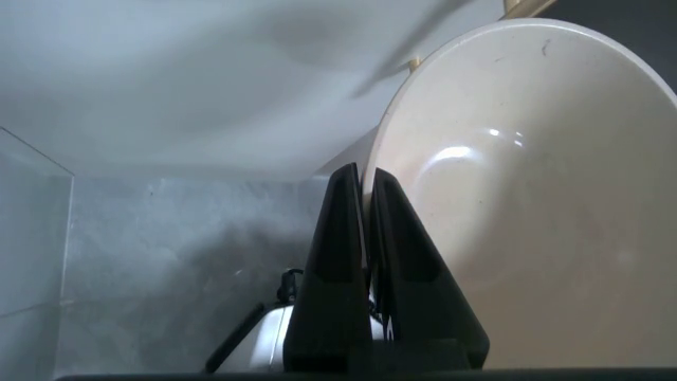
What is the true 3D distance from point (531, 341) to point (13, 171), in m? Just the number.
0.585

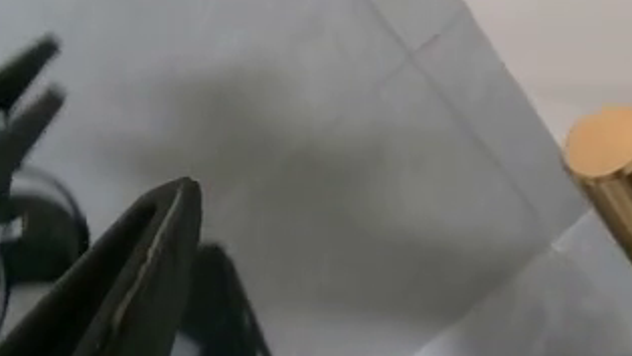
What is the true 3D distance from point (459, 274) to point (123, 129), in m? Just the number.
0.477

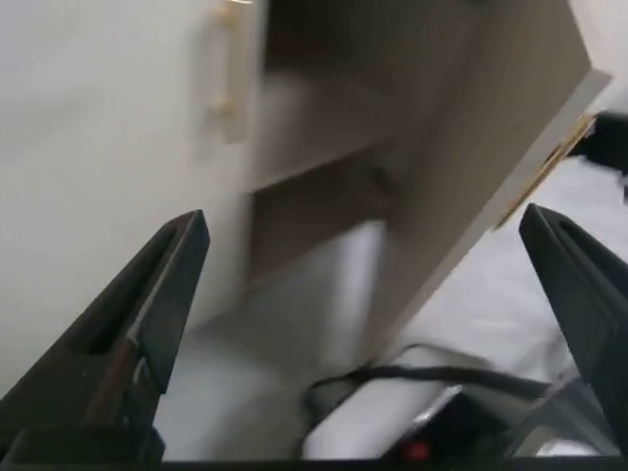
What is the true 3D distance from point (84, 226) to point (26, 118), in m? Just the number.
0.158

